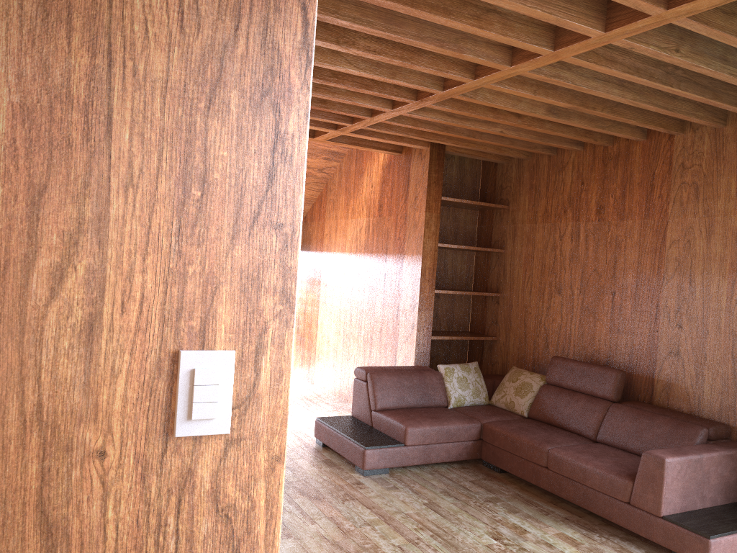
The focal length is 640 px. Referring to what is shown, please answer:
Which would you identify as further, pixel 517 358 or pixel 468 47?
pixel 517 358

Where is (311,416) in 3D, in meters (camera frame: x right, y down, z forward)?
(-0.58, 1.16, 5.45)

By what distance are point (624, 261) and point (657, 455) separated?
1.59 m

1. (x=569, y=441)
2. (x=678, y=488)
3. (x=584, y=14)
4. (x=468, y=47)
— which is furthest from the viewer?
(x=569, y=441)

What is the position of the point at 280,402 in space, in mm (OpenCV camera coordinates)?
(-155, 193, 1004)

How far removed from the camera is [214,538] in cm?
96

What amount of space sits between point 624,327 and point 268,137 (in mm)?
3903

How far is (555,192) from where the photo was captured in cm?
501

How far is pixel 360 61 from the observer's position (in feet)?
10.6

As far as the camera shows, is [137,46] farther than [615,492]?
No

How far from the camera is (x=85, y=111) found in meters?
0.85

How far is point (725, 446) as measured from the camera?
347 centimetres

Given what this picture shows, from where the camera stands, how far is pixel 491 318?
562 cm

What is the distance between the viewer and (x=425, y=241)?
511 centimetres

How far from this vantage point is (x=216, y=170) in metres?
0.94

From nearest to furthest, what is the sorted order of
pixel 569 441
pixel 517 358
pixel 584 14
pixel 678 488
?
pixel 584 14, pixel 678 488, pixel 569 441, pixel 517 358

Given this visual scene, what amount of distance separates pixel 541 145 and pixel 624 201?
85 centimetres

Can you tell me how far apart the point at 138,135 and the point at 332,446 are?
12.3 ft

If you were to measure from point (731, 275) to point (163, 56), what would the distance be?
3695 mm

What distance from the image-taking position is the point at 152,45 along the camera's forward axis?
2.91 ft

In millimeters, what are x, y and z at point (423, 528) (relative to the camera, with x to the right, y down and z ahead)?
(227, 1266, 3249)

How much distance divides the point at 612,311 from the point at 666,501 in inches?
62.3

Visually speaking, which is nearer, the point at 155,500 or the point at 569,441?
the point at 155,500
